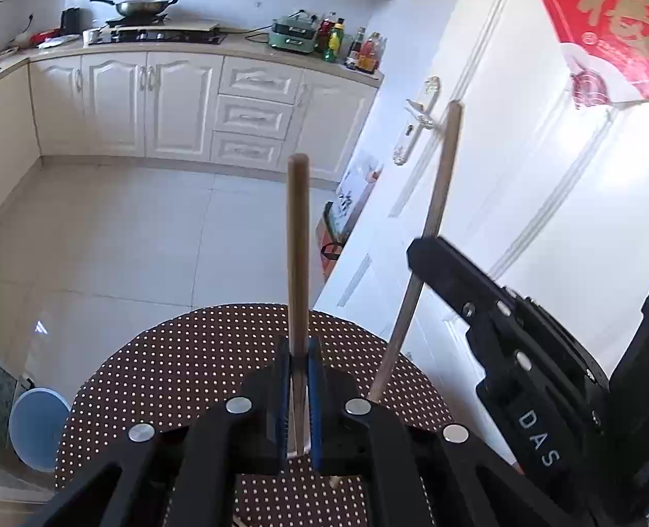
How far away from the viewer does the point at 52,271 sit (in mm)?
1006

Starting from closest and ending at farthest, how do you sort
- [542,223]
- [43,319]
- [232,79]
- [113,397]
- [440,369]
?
[113,397]
[542,223]
[440,369]
[43,319]
[232,79]

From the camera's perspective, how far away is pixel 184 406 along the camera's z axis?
1.078 feet

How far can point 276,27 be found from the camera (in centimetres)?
130.0

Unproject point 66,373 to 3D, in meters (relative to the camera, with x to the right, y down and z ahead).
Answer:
(-0.921, 0.401, 0.797)

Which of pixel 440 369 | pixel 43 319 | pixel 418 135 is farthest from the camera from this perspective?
pixel 43 319

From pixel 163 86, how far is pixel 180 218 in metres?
0.72

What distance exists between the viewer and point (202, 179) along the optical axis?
5.555ft

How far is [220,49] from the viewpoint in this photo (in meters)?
1.22

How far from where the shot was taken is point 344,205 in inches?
53.40

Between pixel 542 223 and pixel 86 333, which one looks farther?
pixel 86 333

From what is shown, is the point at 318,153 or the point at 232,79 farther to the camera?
the point at 318,153

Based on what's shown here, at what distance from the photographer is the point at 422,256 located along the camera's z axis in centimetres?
13.8

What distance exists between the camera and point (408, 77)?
3.998 feet

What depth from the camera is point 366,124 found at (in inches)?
63.66

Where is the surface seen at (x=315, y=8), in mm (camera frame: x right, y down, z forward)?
(-16, -1584, 1481)

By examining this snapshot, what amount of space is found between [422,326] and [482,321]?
2.022 feet

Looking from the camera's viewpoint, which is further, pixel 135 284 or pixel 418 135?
pixel 135 284

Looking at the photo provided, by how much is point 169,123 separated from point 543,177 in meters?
1.72

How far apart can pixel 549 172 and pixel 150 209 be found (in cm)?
162.4

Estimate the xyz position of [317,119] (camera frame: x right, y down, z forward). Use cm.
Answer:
(-3.0, -79.0, 159.9)

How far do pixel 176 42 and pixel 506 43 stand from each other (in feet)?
4.80

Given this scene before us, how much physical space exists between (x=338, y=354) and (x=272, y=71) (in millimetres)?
1446
